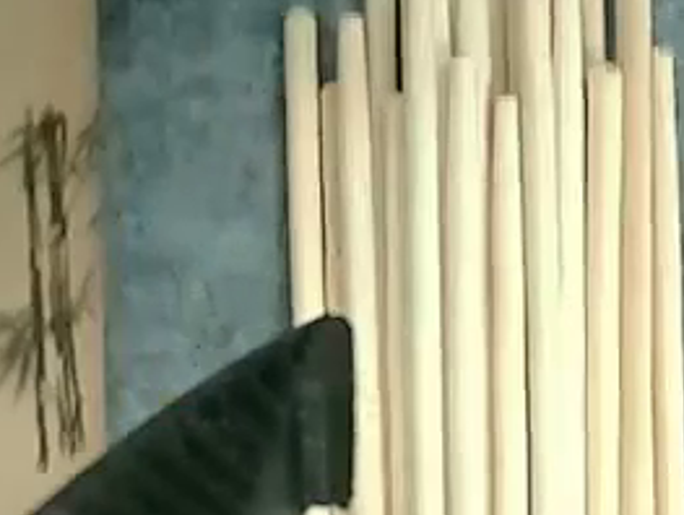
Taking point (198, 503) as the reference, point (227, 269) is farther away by 0.096m.
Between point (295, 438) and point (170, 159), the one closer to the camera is point (295, 438).
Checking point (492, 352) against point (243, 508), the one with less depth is point (243, 508).
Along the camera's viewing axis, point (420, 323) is 0.191m out.
